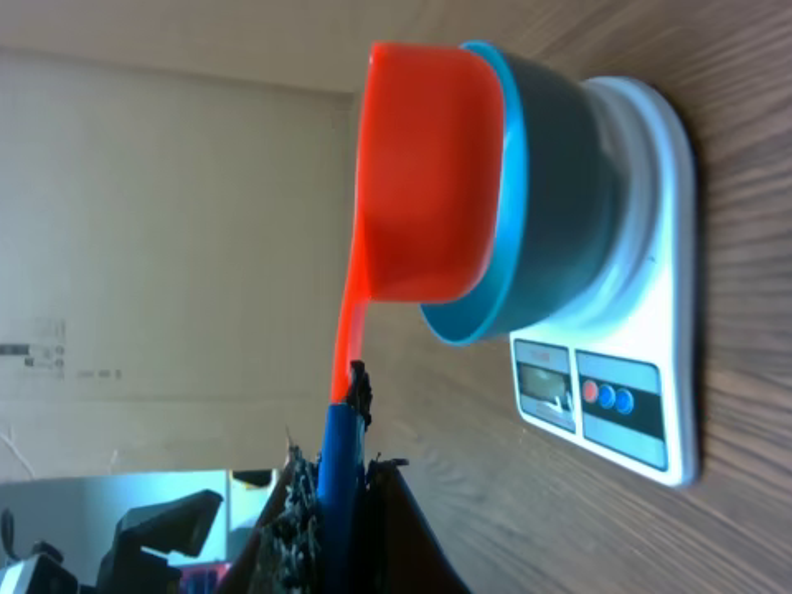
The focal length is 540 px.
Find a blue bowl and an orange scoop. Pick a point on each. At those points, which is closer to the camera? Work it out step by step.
Blue bowl: pixel (556, 174), depth ≈ 23.4 cm
Orange scoop: pixel (433, 104), depth ≈ 10.7 cm
Compare the depths: 10.7 < 23.4
Closer to the camera: orange scoop
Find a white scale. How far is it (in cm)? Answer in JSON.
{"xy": [601, 357], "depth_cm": 30.4}
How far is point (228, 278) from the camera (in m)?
1.055
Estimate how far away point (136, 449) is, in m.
1.057
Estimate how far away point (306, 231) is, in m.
1.085
